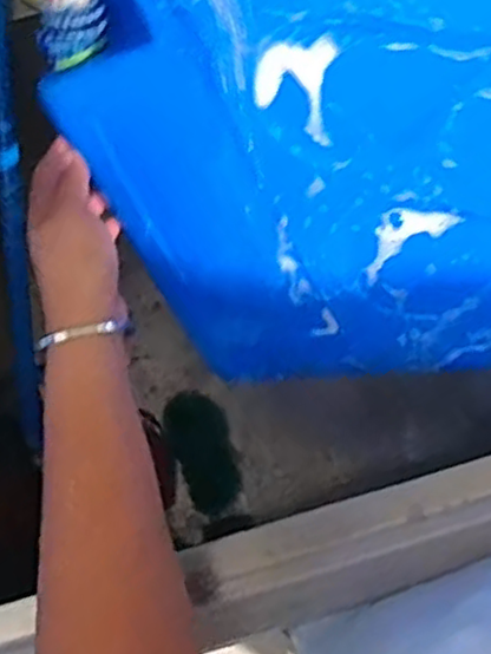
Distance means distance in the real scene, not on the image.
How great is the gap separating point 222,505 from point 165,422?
0.11 m

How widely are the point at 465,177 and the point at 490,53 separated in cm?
6.8

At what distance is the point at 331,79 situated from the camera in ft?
1.27

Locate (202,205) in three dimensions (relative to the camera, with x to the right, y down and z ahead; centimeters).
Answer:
(-2.6, -7.6, 47.6)

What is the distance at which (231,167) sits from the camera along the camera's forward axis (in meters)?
0.45

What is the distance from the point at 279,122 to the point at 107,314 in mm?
140

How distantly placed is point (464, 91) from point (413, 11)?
46mm

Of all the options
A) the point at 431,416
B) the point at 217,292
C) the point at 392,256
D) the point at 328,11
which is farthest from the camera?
the point at 431,416

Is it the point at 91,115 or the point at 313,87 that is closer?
the point at 313,87

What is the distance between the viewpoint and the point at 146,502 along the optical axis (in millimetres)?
427

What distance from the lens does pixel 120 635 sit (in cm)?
38.9

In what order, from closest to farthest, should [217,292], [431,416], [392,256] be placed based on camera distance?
1. [392,256]
2. [217,292]
3. [431,416]

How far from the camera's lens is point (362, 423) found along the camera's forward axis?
2.949 ft

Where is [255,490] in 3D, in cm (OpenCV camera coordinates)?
(1.1, 17.7, 90.6)

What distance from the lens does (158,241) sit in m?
0.52

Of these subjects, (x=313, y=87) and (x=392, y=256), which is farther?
(x=392, y=256)

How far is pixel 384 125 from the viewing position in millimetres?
393

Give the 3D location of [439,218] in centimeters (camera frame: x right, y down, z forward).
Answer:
(10.5, -5.9, 41.9)

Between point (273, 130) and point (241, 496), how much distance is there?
1.863ft

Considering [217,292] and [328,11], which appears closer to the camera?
[328,11]

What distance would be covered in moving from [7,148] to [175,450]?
15.82 inches

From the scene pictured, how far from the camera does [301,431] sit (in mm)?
911

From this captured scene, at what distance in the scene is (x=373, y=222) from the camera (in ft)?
1.44
